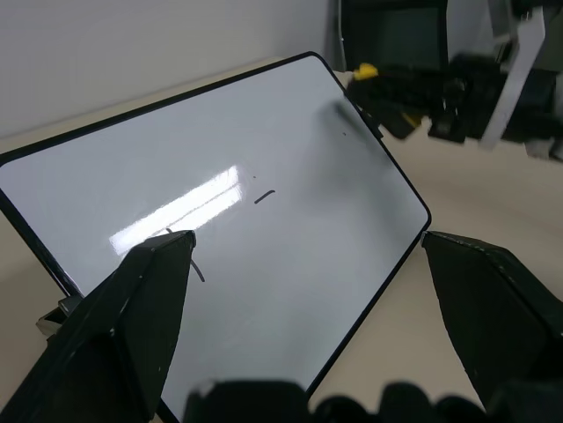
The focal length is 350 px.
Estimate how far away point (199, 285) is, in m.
0.191
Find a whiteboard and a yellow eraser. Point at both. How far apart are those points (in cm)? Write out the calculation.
Whiteboard: at (294, 262), depth: about 22.8 cm
Yellow eraser: at (368, 70), depth: about 27.1 cm
Offset in the image plane: about 15.6 cm
Depth offset = 27.1 - 22.8 = 4.3 cm
Total distance = sqrt(offset in the image plane^2 + depth offset^2) = sqrt(15.6^2 + 4.3^2) = 16.2 cm
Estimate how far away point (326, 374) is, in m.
0.212
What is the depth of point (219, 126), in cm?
23.4
